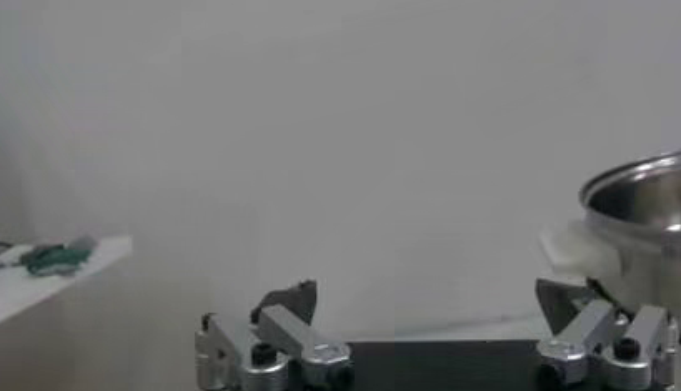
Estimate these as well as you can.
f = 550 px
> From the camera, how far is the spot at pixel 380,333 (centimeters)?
77.5 cm
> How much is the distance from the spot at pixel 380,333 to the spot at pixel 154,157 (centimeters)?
39.6 cm
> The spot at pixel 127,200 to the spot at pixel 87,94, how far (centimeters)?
15.4 cm
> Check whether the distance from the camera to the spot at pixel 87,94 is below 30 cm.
No
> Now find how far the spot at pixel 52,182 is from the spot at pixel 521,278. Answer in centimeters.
66.6 cm
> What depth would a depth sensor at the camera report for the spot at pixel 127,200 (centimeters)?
80.1 cm
